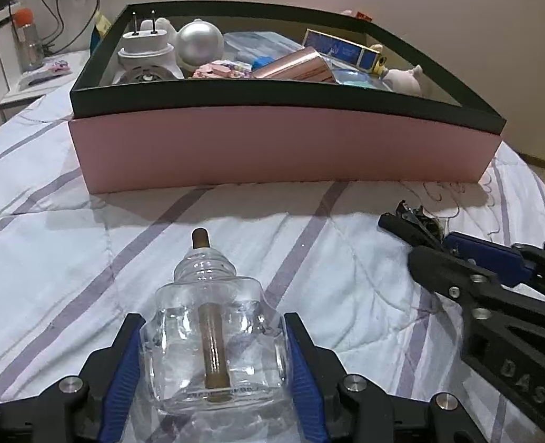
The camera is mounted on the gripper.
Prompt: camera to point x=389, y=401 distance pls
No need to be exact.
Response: about 7 cm

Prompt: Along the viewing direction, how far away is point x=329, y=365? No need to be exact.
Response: about 8 cm

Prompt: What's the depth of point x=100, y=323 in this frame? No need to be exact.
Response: about 10 cm

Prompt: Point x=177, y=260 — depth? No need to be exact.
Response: about 13 cm

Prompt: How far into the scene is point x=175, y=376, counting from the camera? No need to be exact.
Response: about 9 cm

